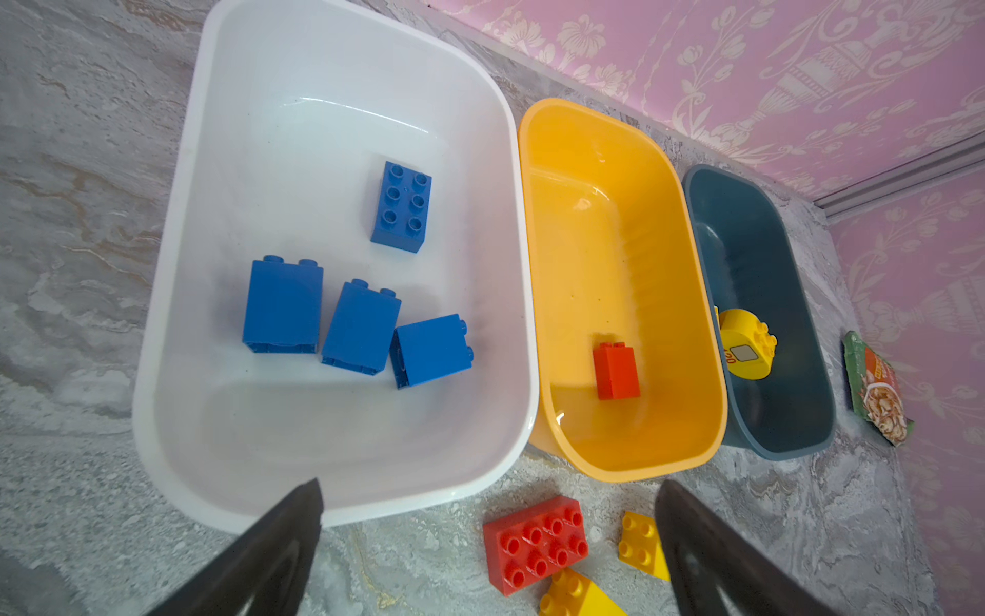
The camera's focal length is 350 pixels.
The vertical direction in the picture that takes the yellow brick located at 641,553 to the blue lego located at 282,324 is up.
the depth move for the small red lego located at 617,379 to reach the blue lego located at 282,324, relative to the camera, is closer
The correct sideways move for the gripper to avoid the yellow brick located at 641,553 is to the left.
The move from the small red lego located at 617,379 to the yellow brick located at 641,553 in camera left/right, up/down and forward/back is 0cm to the right, 11cm down and 3cm back.
